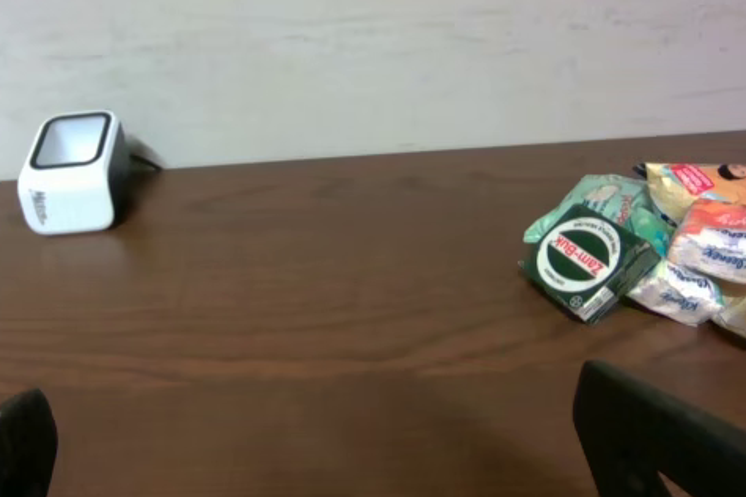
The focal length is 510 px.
Tell me whether the dark green Zam-Buk box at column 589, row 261 or the red label at column 693, row 180 is closer to the end effector's fingertips.
=> Closest is the dark green Zam-Buk box.
